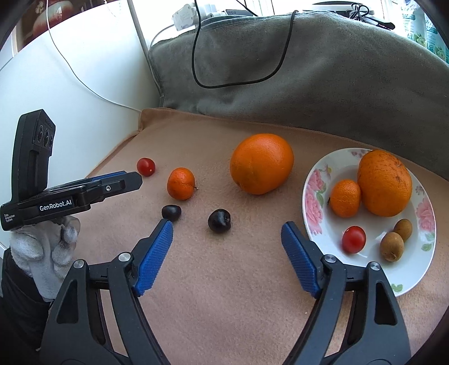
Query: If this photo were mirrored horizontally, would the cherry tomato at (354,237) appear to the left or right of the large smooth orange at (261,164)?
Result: Left
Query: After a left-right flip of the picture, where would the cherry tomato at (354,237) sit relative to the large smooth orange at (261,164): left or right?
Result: Left
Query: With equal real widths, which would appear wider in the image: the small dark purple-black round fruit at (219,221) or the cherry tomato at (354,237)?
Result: The cherry tomato
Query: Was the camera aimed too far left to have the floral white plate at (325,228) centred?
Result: Yes
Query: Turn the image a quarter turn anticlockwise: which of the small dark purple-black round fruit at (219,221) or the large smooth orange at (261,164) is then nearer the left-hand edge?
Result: The large smooth orange
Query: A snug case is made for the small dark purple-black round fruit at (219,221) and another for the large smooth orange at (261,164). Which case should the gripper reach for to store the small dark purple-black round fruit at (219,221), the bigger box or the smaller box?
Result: The smaller box
